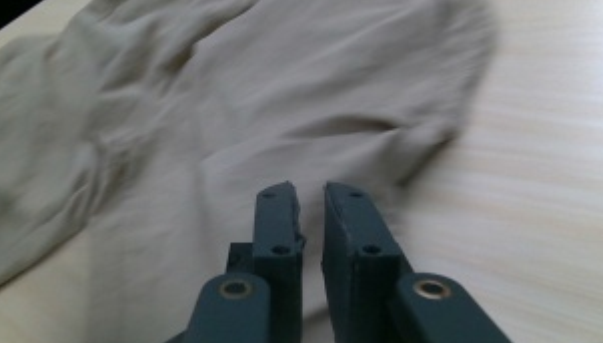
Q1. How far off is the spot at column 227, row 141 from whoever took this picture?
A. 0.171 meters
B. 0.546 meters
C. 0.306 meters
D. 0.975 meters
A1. C

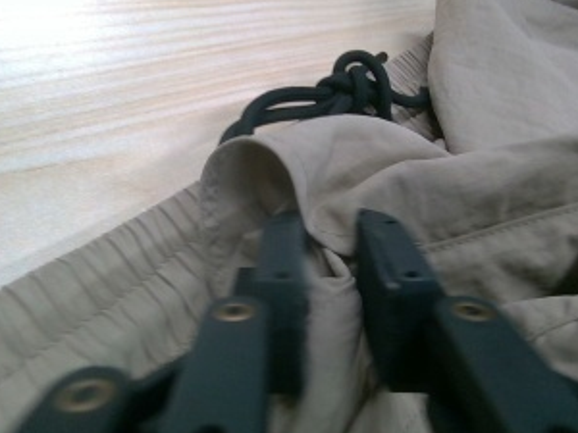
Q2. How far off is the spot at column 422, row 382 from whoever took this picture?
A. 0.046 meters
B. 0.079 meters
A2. B

